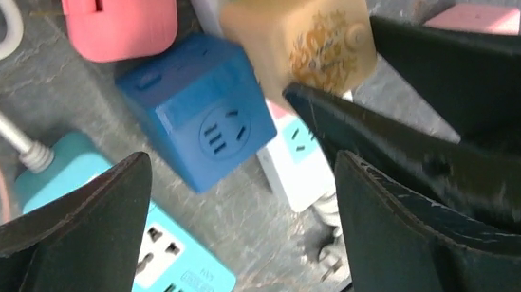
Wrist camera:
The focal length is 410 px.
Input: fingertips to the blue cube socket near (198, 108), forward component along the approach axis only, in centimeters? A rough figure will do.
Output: 5
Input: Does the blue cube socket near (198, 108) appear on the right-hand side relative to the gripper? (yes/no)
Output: No.
